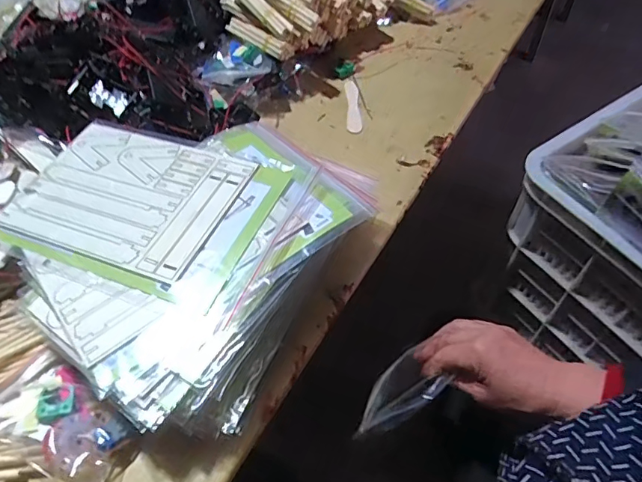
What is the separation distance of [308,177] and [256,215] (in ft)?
0.184

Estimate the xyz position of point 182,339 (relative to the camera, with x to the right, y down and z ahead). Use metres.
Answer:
(-0.092, 0.065, 0.325)

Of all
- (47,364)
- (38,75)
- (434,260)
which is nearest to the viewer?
(47,364)

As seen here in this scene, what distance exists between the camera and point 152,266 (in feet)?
1.154

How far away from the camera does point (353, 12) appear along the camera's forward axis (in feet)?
1.985

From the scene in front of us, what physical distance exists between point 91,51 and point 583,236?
58.9 centimetres

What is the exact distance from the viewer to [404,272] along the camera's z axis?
2.877 ft

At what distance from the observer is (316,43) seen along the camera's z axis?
1.967 ft

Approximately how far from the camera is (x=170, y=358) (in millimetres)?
320

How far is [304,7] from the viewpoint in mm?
539

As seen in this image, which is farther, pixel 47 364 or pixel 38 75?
pixel 38 75

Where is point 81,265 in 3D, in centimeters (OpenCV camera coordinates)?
(-17.5, 1.8, 36.0)

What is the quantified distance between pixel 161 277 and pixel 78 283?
61 mm

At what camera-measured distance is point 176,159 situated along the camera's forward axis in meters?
0.422

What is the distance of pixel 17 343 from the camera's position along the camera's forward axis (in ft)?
1.298

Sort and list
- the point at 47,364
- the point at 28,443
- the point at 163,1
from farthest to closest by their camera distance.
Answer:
the point at 163,1 → the point at 47,364 → the point at 28,443

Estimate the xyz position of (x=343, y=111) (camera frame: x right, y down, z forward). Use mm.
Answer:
(26, -147, 564)

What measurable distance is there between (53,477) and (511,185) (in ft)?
4.044

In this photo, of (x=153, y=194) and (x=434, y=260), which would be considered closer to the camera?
(x=153, y=194)

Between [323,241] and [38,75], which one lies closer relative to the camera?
[323,241]

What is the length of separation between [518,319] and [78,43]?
28.36 inches

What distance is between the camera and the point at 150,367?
31.5cm

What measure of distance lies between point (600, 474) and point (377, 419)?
230 millimetres
